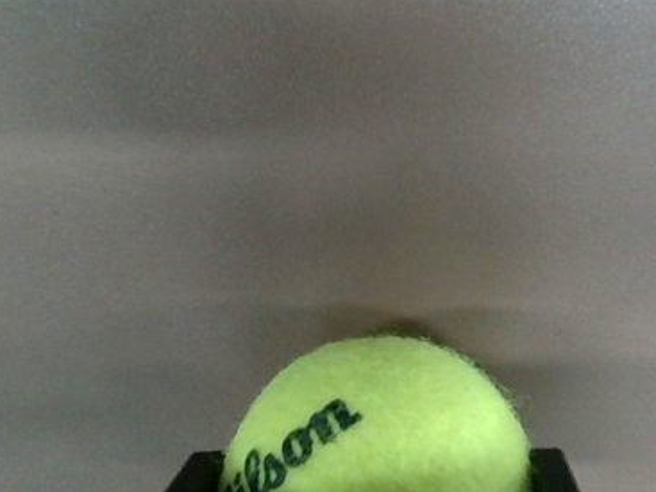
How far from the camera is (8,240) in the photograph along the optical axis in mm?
177

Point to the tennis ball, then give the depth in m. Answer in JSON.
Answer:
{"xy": [378, 491], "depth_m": 0.123}

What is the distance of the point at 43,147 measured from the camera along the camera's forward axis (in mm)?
167

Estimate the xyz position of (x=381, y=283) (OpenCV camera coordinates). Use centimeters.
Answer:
(1.3, 0.9, 16.5)

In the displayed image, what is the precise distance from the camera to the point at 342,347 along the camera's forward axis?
146 millimetres

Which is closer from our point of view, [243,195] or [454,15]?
[454,15]

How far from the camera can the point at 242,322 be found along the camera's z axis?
0.175m

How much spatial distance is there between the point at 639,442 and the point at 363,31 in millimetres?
122

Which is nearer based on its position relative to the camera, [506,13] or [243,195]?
[506,13]

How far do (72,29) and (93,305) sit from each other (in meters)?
0.066

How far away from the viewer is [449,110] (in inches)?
5.83

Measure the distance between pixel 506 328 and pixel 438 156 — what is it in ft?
0.149

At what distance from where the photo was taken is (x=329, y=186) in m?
0.159

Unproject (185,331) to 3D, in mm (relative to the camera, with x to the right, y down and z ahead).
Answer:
(-35, 21, 179)

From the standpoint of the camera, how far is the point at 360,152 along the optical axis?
15.5cm

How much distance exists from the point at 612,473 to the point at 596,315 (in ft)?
0.151

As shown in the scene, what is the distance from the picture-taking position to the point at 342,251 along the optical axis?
6.45 inches

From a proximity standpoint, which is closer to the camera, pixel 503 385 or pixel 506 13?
pixel 506 13
